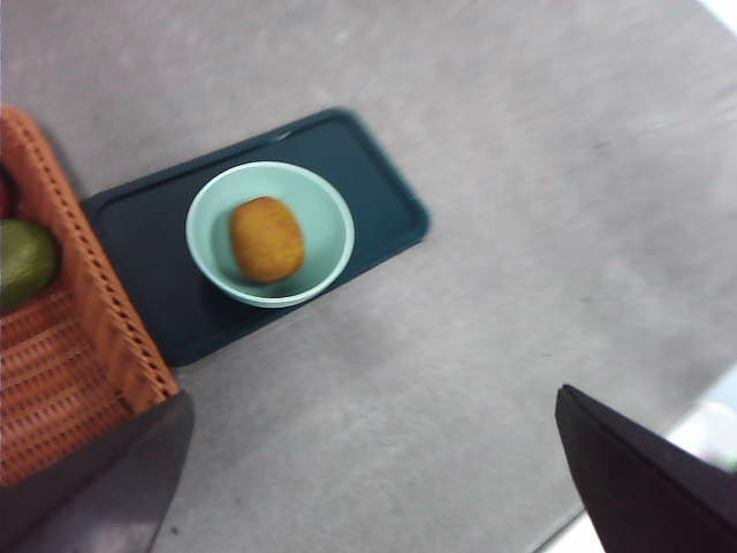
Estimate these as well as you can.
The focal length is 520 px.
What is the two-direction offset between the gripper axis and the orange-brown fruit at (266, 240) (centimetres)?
8.6 centimetres to the left, then 4.2 centimetres down.

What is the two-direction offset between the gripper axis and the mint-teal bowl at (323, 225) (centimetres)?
4.6 centimetres to the left, then 4.1 centimetres down.

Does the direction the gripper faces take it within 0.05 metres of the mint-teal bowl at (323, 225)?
No.

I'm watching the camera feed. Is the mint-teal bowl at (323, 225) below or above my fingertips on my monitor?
Above.

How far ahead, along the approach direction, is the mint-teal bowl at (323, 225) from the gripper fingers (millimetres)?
317 millimetres.

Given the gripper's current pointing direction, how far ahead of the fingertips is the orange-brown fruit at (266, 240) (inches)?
11.0 inches.

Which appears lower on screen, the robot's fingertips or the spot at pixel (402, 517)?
The spot at pixel (402, 517).

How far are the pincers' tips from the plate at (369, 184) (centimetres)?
39.2 centimetres.

